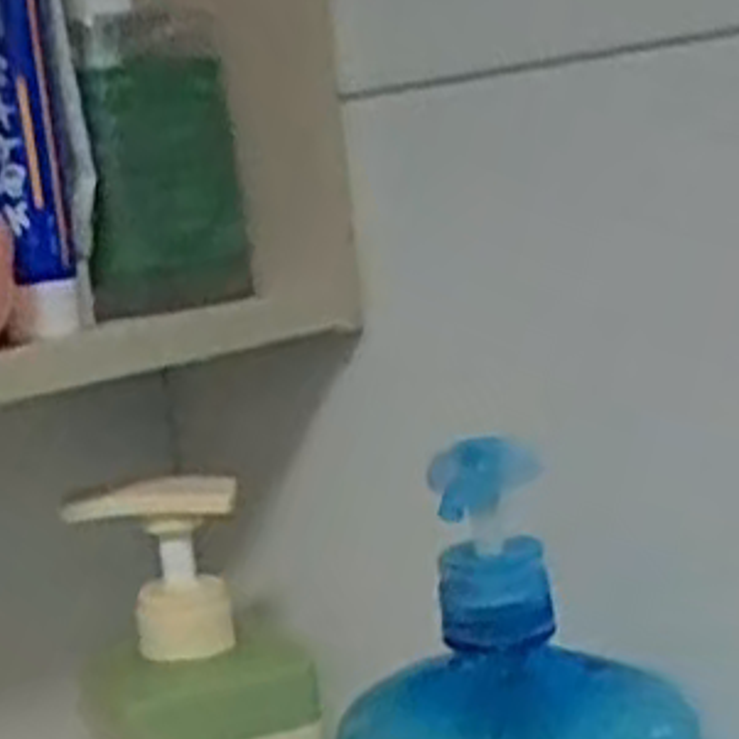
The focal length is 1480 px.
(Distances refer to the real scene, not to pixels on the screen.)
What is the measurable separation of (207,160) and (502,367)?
185 mm

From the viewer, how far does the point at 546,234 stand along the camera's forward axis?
605mm

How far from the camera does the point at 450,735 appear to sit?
433 millimetres

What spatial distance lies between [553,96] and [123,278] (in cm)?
16.5

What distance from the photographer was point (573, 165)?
56.8cm

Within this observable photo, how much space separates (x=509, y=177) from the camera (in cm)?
58.3

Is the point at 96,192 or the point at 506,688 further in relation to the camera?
the point at 96,192

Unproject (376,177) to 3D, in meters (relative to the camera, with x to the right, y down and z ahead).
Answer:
(0.003, -0.075, 0.599)

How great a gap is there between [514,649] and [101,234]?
0.207m

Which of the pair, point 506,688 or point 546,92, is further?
point 546,92

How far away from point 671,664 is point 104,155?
17.52 inches

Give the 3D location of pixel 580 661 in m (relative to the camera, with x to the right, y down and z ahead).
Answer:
(0.066, 0.091, 0.456)

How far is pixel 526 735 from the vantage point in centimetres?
42.9

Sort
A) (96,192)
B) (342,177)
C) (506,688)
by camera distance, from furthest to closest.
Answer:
(342,177) → (96,192) → (506,688)

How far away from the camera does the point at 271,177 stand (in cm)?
63.5

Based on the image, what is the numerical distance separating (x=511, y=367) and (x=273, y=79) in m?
0.174

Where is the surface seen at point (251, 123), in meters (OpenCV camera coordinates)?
(-0.049, -0.100, 0.624)

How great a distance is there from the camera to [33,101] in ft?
1.567

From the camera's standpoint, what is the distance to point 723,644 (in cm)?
79.0

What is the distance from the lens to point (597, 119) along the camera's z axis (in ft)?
1.767

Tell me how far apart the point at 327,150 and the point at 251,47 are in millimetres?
50

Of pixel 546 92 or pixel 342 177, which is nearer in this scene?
pixel 546 92

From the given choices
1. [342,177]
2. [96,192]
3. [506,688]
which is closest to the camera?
[506,688]
